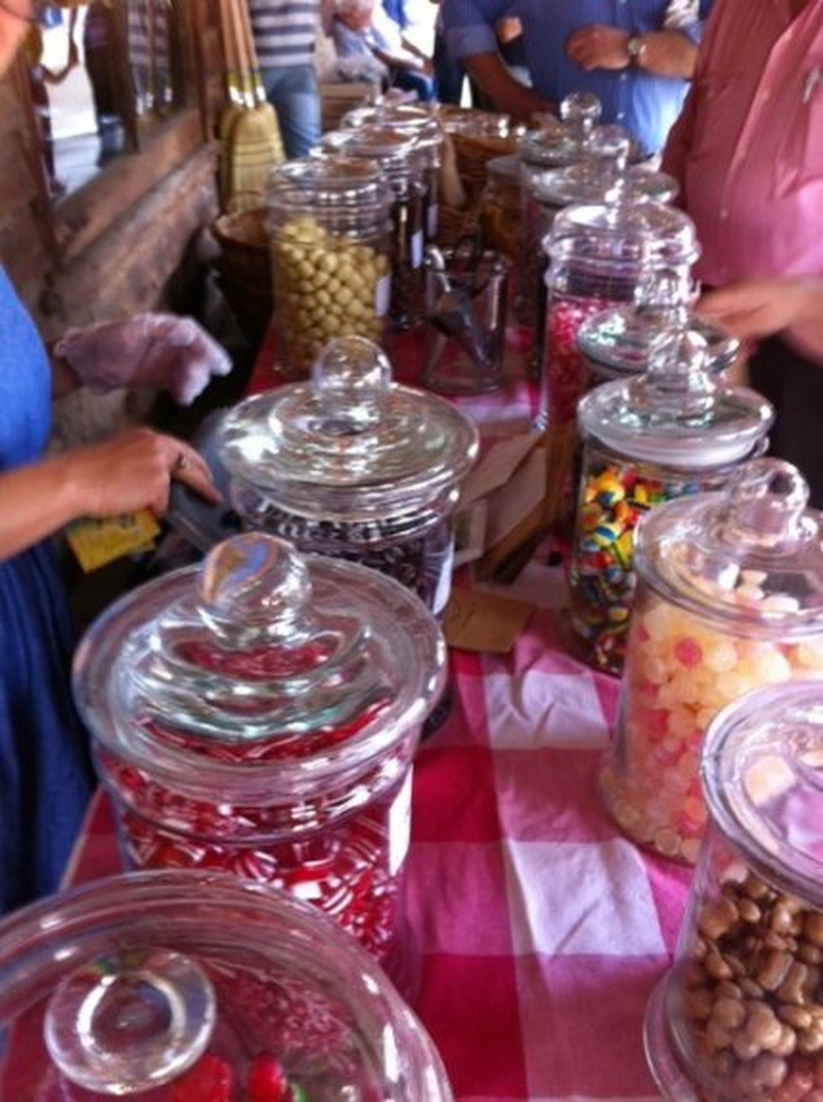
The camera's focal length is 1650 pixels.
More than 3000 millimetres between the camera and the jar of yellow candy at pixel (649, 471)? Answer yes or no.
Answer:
no
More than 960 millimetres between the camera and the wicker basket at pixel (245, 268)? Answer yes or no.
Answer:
yes
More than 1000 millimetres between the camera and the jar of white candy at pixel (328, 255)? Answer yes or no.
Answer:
yes
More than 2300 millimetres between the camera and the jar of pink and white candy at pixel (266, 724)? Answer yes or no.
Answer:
no
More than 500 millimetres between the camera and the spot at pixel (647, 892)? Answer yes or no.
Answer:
yes
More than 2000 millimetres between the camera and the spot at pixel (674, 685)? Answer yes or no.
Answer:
no
